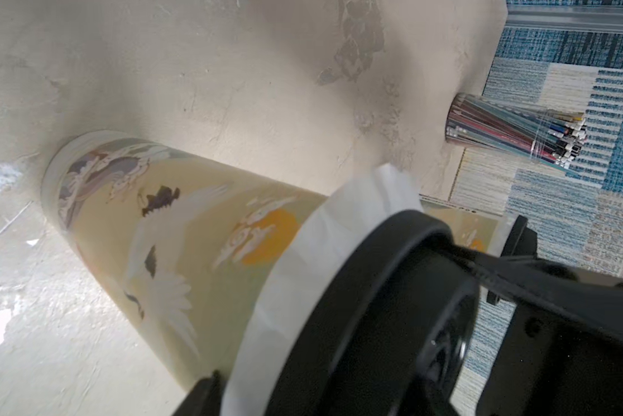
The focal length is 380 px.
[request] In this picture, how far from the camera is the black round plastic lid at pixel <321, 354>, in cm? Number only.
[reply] 7.5
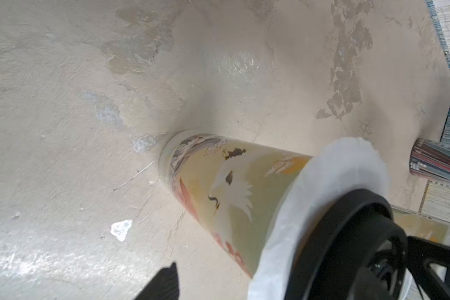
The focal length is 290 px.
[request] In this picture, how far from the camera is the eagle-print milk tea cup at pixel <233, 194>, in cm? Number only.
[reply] 15.9
